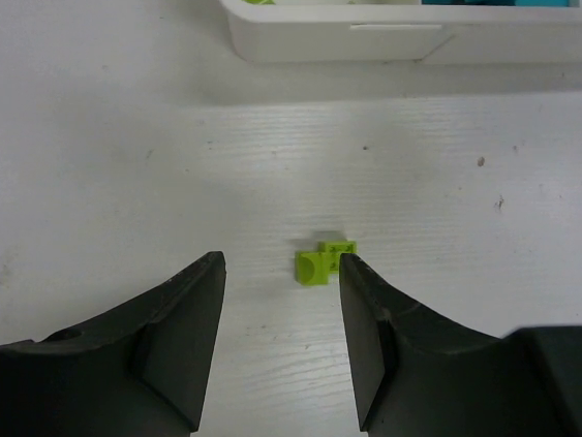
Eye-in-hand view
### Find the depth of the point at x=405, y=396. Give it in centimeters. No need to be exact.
7

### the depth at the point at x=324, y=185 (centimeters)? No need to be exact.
21

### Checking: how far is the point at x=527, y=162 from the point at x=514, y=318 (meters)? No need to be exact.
0.09

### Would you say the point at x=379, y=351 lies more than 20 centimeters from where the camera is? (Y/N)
N

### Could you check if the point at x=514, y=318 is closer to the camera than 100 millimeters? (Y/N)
N

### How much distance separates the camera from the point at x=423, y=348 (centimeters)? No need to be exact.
6

